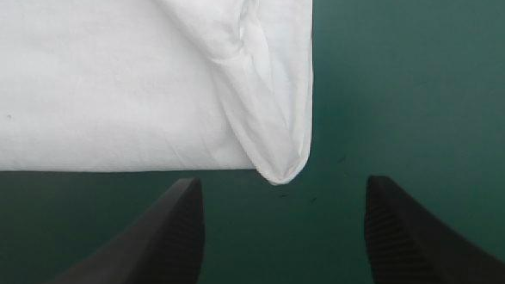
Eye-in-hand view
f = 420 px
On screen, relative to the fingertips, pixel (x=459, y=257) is lower.
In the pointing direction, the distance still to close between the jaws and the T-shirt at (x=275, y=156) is 13.0 cm.
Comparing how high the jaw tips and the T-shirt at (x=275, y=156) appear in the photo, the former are lower.
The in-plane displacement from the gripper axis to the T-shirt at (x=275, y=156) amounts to 0.1 cm to the left and 5.5 cm down.
